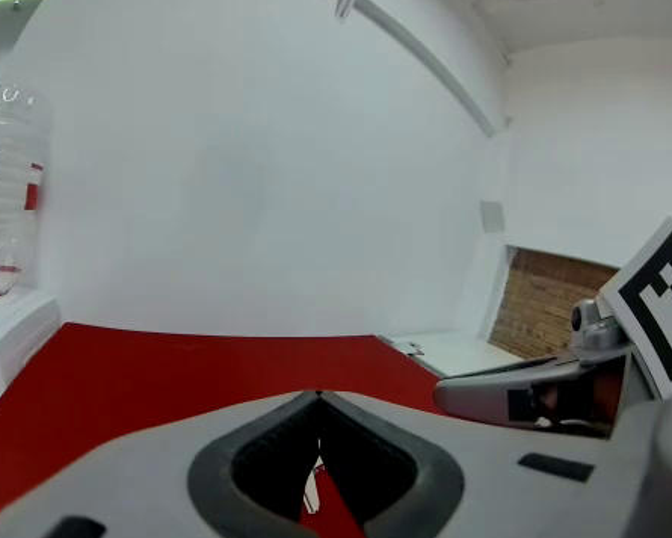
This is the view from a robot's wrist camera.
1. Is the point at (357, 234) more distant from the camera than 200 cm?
No.
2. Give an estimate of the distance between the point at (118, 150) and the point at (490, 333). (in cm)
220.3 cm.
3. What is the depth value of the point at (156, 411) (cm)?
29.8 cm.
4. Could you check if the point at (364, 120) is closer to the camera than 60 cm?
No.
